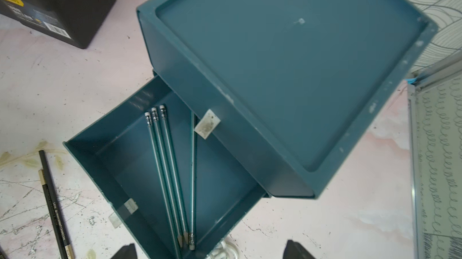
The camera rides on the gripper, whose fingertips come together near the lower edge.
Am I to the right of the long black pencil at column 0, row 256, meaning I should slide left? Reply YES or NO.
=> YES.
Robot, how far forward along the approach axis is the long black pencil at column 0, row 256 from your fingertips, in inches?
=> About 4.7 in.
